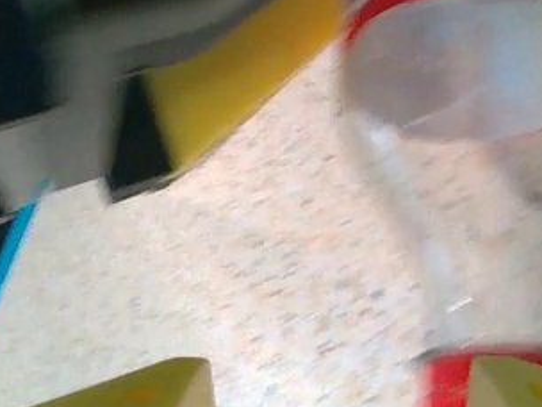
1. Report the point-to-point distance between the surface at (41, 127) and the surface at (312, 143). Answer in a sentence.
The segment joining the surface at (41, 127) and the surface at (312, 143) has a length of 19.0 cm.
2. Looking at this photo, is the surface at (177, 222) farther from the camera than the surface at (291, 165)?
Yes.
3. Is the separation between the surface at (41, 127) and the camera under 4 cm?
No.
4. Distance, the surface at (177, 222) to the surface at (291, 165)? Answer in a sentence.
The segment joining the surface at (177, 222) and the surface at (291, 165) has a length of 8.6 cm.
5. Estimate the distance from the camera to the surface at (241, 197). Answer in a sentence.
The depth of the surface at (241, 197) is 28.8 cm.
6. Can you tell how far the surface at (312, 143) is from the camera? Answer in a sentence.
The range from the camera to the surface at (312, 143) is 25.6 cm.
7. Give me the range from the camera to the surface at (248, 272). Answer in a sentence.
The distance between the lens and the surface at (248, 272) is 26.7 cm.
